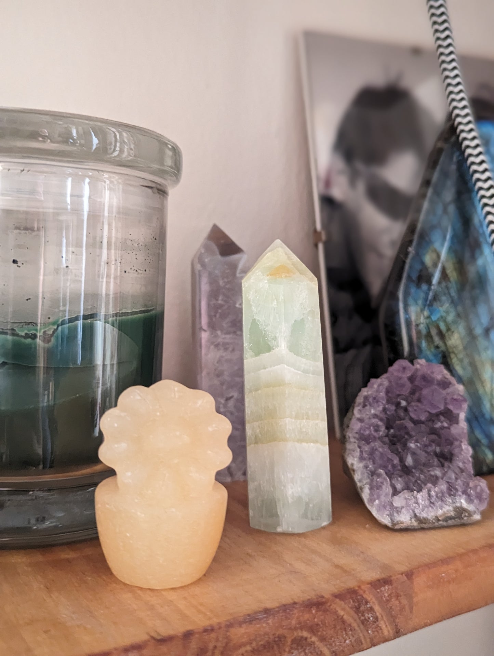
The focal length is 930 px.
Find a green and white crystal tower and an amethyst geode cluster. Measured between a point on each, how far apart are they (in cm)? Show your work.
Green and white crystal tower: at (285, 396), depth ≈ 26.5 cm
Amethyst geode cluster: at (414, 449), depth ≈ 27.5 cm
Offset in the image plane ≈ 4.2 cm
Depth offset = 27.5 - 26.5 = 1.0 cm
Total distance = √(offset in the image plane² + depth offset²) = √(4.2² + 1.0²) = 4.3 cm
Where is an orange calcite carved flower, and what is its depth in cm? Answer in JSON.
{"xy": [162, 485], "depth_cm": 23.4}
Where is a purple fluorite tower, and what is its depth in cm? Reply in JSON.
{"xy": [222, 334], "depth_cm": 31.1}
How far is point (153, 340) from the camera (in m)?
0.281
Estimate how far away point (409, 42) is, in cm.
39.5
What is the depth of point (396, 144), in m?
0.378
